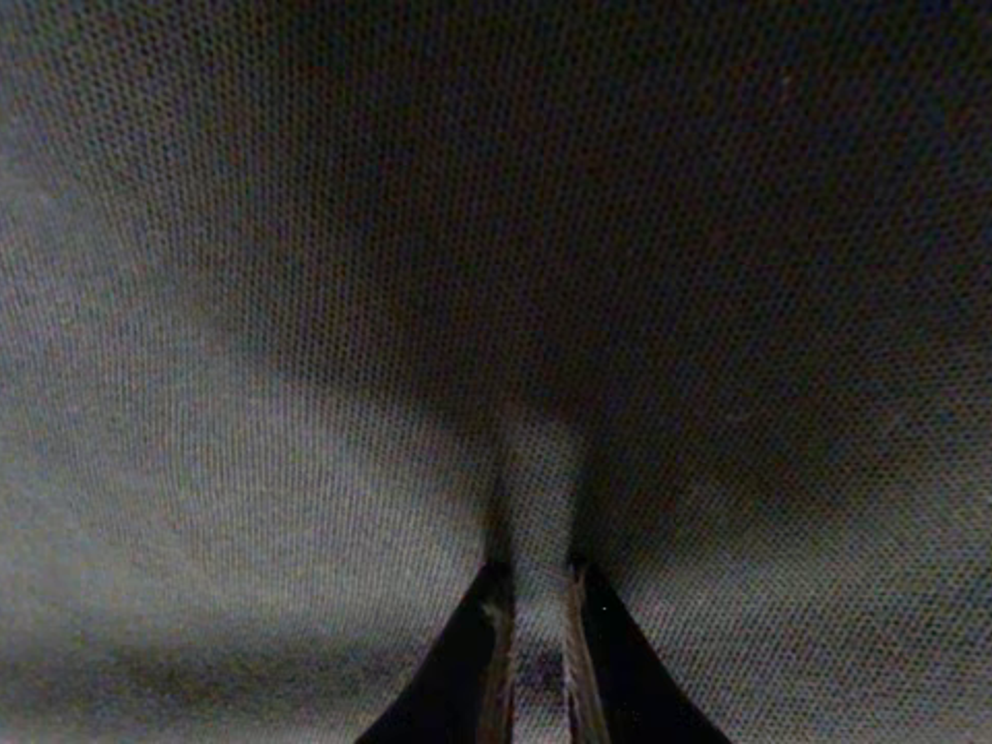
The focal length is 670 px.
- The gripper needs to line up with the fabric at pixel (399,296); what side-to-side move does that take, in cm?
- 1.5 cm left
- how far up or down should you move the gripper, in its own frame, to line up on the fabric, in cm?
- 4.7 cm up
